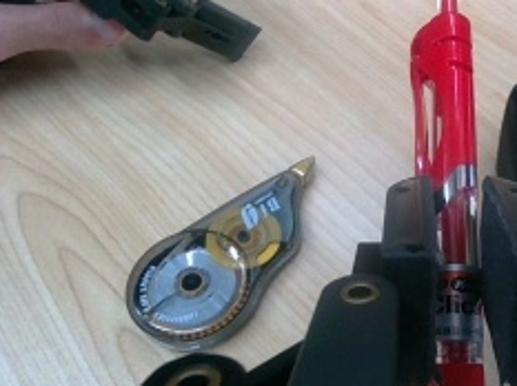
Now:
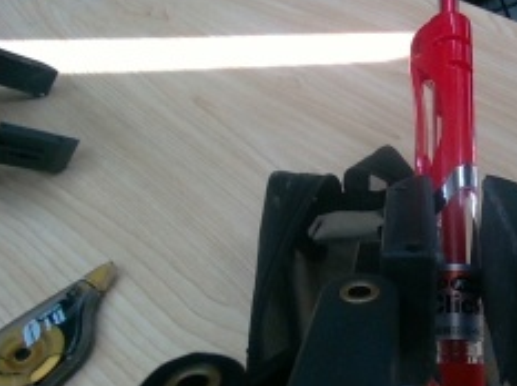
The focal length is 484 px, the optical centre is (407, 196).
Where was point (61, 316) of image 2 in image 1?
[274, 203]
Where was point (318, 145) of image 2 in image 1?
[497, 68]
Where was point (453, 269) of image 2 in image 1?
moved
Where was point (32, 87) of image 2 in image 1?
out of view
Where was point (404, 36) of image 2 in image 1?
out of view
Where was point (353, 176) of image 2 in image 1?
out of view
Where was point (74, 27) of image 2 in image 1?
out of view
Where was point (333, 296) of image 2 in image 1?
on the gripper
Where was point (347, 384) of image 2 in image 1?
on the gripper
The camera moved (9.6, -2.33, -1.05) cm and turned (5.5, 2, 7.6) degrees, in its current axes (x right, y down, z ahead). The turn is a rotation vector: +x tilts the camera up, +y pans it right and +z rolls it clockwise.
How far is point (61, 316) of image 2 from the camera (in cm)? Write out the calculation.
Match in image 1: (274, 203)
Lens distortion: small
With the camera's turn undone = (274, 203) rotated by (-5.5, -2, -7.6) degrees = (260, 269)
Shift in x = 260 - 61 = 199 px
Pixels from centre = 260 - 407 = -147 px
Depth = (focal length * move right - pixels from centre * move ahead) / shift = (484 * 9.6 - (-147) * (-1.05)) / 199 = (4646.4 - 154.35) / 199 = 4492.05 / 199 = 22.6 cm
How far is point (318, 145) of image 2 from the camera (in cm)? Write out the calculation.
Match in image 1: (497, 68)
Lens distortion: small
With the camera's turn undone = (497, 68) rotated by (-5.5, -2, -7.6) degrees = (464, 108)
Shift in x = 464 - 318 = 146 px
Pixels from centre = 464 - 407 = 57 px
Depth = (focal length * move right - pixels from centre * move ahead) / shift = (484 * 9.6 - 57 * (-1.05)) / 146 = (4646.4 - (-59.85)) / 146 = 4706.25 / 146 = 32.2 cm
